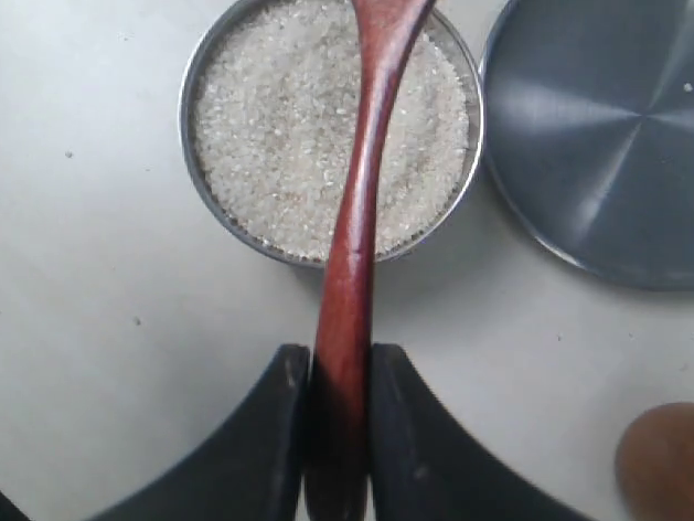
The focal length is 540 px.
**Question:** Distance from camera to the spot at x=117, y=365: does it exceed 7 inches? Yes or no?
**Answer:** Yes.

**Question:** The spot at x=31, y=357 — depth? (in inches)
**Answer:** 11.9 inches.

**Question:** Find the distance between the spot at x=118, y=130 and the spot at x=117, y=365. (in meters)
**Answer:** 0.131 meters.

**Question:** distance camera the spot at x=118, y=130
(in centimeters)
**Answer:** 30.6 centimeters.

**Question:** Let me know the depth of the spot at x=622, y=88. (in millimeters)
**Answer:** 305 millimeters.

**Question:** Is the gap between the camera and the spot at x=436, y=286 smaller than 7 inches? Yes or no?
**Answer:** No.

